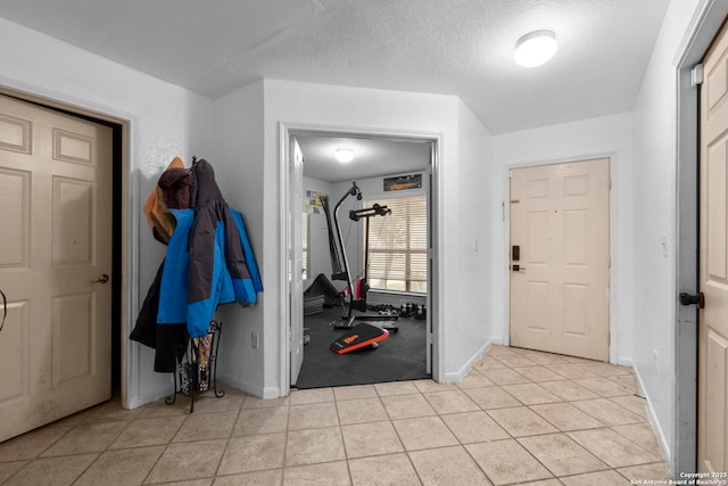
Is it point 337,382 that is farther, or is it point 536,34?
point 337,382

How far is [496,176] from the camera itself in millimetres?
3654

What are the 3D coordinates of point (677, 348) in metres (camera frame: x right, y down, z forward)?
(1.44, 0.49, 1.53)

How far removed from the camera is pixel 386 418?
2.13 m

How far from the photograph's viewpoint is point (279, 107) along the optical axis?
7.98ft

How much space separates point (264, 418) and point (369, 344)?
145 cm

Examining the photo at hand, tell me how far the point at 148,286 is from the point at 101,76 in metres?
1.39

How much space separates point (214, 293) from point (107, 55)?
1655 mm

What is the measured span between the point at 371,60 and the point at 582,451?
2.61 m

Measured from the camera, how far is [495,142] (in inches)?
143

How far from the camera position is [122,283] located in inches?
89.4

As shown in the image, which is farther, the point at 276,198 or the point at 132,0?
the point at 276,198

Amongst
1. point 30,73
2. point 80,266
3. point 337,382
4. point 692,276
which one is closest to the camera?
point 692,276

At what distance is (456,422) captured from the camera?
6.81 ft

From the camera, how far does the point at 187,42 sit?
6.59 feet

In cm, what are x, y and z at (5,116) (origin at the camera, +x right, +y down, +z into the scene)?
(-200, -70, 186)

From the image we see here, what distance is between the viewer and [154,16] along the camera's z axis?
5.84 feet

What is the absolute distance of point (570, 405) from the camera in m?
2.29

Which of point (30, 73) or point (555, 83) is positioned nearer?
point (30, 73)

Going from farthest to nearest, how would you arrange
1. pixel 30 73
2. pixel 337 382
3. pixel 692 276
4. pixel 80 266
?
pixel 337 382, pixel 80 266, pixel 30 73, pixel 692 276

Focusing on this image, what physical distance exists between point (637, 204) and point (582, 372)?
147 centimetres

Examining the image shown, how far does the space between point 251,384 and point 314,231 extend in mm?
3904

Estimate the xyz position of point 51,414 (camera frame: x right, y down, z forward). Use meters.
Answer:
(-1.92, 1.06, 2.05)
